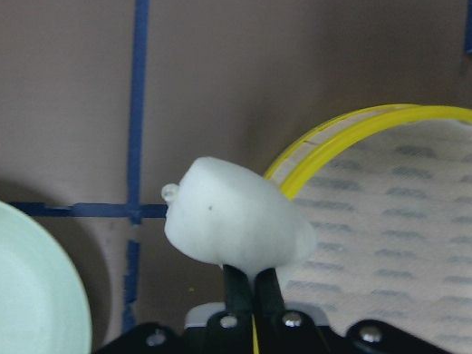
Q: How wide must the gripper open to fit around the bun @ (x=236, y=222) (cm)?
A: 4.3 centimeters.
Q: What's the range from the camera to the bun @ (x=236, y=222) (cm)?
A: 16.8 centimeters.
